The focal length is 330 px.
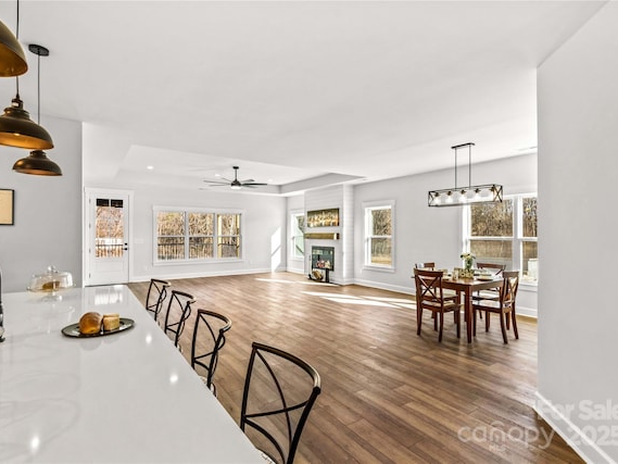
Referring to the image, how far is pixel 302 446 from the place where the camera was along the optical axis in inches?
84.9

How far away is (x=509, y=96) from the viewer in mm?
3201

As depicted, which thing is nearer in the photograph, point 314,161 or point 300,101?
point 300,101

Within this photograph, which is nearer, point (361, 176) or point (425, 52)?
point (425, 52)

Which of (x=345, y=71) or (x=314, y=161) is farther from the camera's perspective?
(x=314, y=161)

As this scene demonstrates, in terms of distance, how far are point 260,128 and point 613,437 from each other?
4.00m

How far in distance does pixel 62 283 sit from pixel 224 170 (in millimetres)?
5626

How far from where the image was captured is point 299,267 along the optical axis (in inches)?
443

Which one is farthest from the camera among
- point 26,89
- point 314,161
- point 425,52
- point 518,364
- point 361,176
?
point 361,176

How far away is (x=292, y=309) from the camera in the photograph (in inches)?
236

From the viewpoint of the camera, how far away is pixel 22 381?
1138 mm

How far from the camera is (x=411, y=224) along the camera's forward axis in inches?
294

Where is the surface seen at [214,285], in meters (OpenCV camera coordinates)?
(-2.45, 1.38, 8.56)

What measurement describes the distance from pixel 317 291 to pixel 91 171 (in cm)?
538

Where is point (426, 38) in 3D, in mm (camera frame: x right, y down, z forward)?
(785, -1297, 2250)

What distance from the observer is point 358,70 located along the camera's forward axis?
2.66 m

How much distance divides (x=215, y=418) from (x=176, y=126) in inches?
149

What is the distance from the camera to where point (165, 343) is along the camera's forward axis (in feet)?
5.13

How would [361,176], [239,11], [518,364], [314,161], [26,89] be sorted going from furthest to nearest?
[361,176] → [314,161] → [518,364] → [26,89] → [239,11]

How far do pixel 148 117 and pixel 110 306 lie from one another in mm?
2302

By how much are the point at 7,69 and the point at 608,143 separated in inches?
112

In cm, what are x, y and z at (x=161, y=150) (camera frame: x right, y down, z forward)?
(-267, -147, 596)

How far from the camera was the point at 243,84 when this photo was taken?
289 cm
